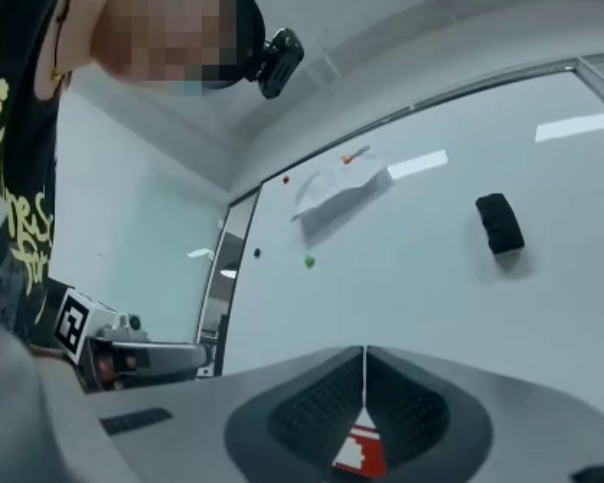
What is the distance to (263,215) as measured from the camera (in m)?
0.812

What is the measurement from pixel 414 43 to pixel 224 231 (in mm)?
2293

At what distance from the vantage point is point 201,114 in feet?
7.229

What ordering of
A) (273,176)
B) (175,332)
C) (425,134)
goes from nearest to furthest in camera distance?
(425,134) → (273,176) → (175,332)

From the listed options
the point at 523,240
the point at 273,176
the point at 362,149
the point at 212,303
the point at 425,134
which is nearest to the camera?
the point at 523,240

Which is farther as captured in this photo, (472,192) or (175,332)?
(175,332)

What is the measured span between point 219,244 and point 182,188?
646 mm

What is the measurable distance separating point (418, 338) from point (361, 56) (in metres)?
1.779

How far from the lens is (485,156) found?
327 millimetres

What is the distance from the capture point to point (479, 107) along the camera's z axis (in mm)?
361

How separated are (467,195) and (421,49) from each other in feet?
4.746

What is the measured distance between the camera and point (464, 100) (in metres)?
0.395

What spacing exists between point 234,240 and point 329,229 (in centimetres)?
188.4

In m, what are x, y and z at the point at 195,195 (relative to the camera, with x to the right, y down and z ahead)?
(-1.058, -0.440, 2.137)

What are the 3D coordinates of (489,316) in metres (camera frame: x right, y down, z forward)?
(0.291, 0.126, 0.253)

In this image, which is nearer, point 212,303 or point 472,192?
point 472,192

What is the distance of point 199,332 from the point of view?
6.242ft

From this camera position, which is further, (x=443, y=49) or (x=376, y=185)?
(x=443, y=49)

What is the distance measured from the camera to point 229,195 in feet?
7.943

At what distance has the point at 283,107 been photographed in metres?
1.781

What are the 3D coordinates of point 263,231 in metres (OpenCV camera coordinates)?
(-0.136, -0.035, 0.777)

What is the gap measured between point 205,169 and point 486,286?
252.8 centimetres

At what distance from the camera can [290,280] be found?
0.602 metres
